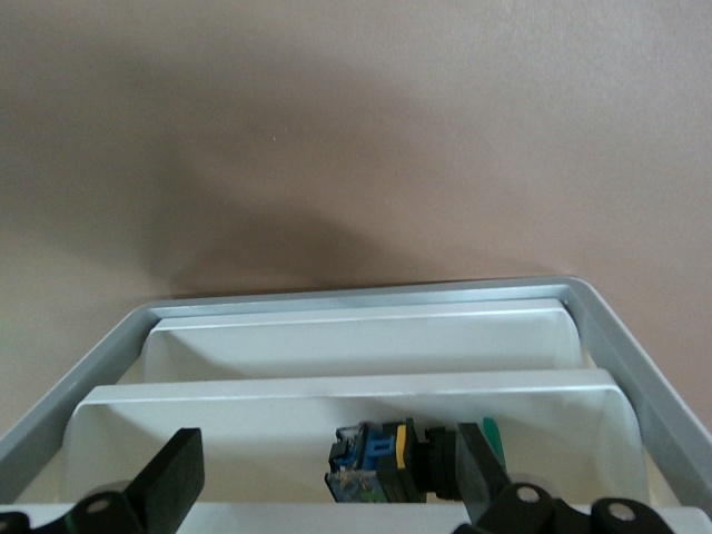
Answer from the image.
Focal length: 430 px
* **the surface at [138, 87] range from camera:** 8.9in
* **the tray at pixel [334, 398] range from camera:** 7.7in
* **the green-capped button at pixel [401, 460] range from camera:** 7.0in
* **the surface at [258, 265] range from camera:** 10.7in
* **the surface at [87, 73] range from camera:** 8.9in
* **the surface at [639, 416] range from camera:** 6.5in
